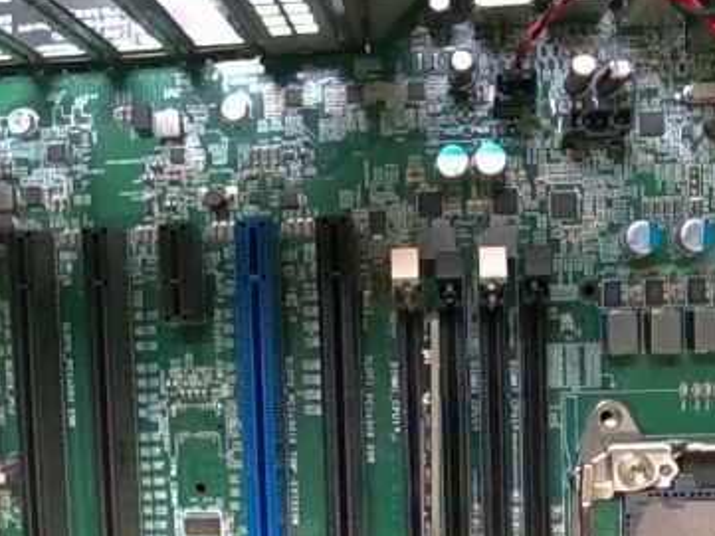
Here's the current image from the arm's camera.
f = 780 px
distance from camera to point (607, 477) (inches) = 7.5
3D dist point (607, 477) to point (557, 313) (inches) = 1.7
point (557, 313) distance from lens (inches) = 7.7
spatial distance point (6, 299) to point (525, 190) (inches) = 5.5
